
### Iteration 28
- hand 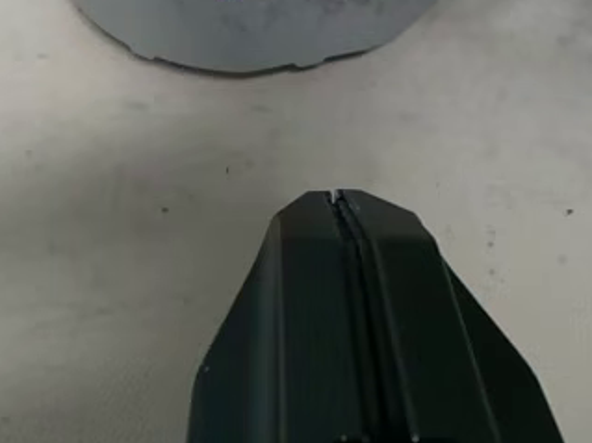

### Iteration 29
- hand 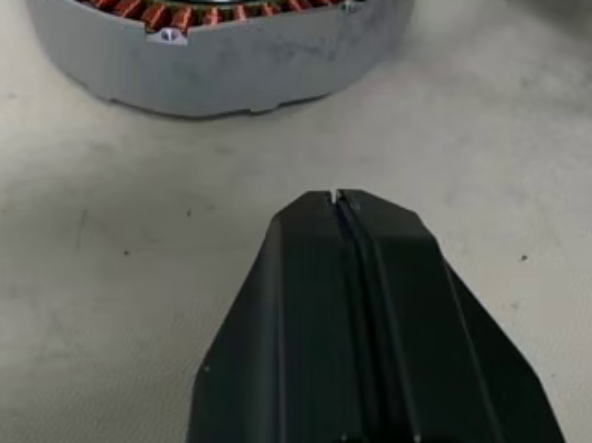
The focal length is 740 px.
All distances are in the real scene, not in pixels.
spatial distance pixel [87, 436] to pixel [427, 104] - 9.4 centimetres.
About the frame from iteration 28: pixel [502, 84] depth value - 15.1 centimetres.
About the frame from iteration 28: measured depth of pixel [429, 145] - 14.3 centimetres.
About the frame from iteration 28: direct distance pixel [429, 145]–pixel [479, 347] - 7.8 centimetres.
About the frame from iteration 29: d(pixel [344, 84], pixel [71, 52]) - 5.7 centimetres.
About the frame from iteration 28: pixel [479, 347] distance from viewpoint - 7.0 centimetres.
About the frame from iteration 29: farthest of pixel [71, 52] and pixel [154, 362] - Pixel [71, 52].
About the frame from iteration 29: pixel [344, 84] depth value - 15.5 centimetres.
